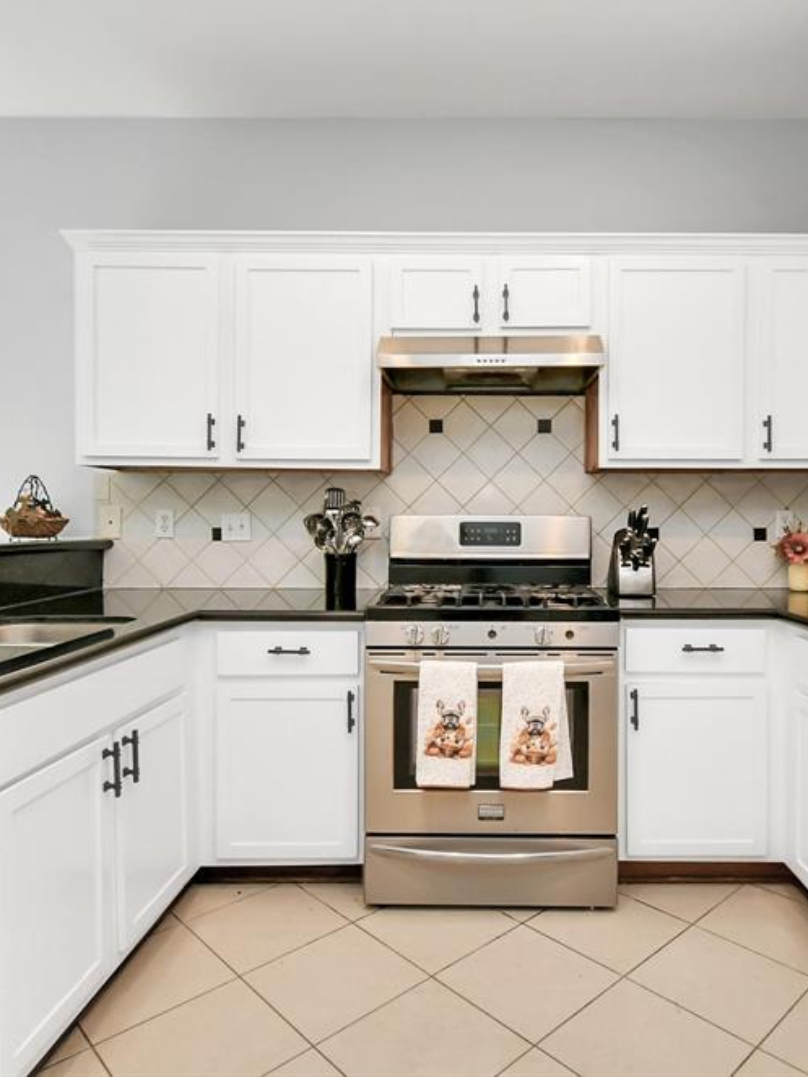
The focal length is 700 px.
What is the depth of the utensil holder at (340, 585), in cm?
254.7
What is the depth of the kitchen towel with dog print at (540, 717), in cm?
214.8
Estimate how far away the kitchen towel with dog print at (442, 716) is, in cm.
214.8
